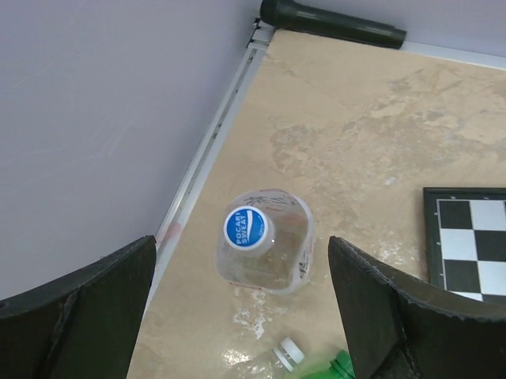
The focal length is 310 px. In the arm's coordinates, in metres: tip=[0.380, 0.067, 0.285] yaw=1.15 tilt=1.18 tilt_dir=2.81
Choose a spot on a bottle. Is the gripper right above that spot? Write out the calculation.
Bottle: at (264, 253)
Spot straight below the gripper: (264, 258)
Offset right in the picture ≈ -0.001 m
Offset up in the picture ≈ 0.004 m
Picture right, in the arm's axes = (cos(yaw), sin(yaw)) = (cos(1.15), sin(1.15)) = (0.408, 0.913)
Picture up, in the arm's axes = (-sin(yaw), cos(yaw)) = (-0.913, 0.408)
Move = offset right * picture right + offset up * picture up = -0.001 * (0.408, 0.913) + 0.004 * (-0.913, 0.408) = (-0.004, 0.001) m
New position = tip + move = (0.380, 0.067) + (-0.004, 0.001) = (0.376, 0.068) m
Distance to move = sqrt((-0.004)^2 + 0.001^2) = 0.004 m
Lined up (within 0.02 m)? 0.004 < 0.02, so yes
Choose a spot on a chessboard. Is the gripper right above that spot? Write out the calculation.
Chessboard: at (464, 217)
Spot straight below the gripper: (264, 258)
Offset right in the picture ≈ 0.206 m
Offset up in the picture ≈ 0.063 m
Picture right, in the arm's axes = (cos(yaw), sin(yaw)) = (cos(1.15), sin(1.15)) = (0.408, 0.913)
Picture up, in the arm's axes = (-sin(yaw), cos(yaw)) = (-0.913, 0.408)
Move = offset right * picture right + offset up * picture up = 0.206 * (0.408, 0.913) + 0.063 * (-0.913, 0.408) = (0.027, 0.214) m
New position = tip + move = (0.380, 0.067) + (0.027, 0.214) = (0.407, 0.281) m
Distance to move = sqrt(0.027^2 + 0.214^2) = 0.216 m
Lined up (within 0.02 m)? 0.216 >= 0.02, so no
